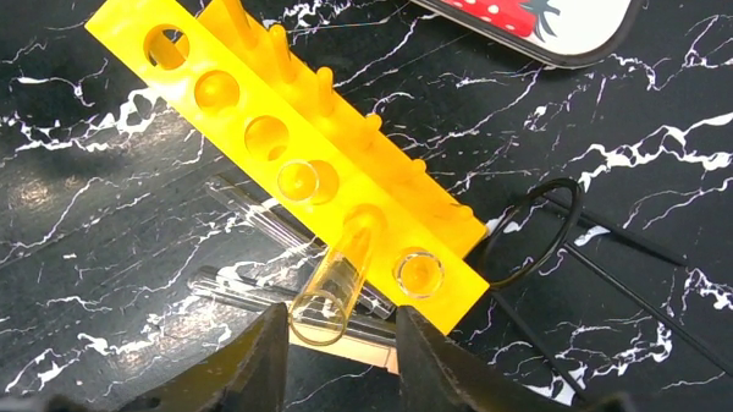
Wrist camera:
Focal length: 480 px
left or right for the strawberry-patterned plate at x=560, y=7 right
Give the along-axis distance from the fingertip plane to the strawberry-patterned plate. Answer in centimeters. 24.7
